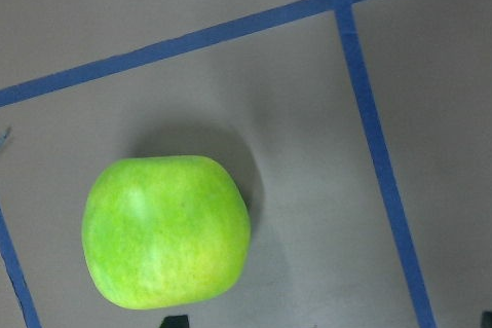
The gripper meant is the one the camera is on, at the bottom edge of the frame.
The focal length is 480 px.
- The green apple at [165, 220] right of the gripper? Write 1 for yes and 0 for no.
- 0
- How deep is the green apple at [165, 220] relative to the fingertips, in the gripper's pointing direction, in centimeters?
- Around 5.0cm forward.
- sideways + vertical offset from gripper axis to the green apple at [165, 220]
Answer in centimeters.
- Move 7.0cm left and 2.2cm up.
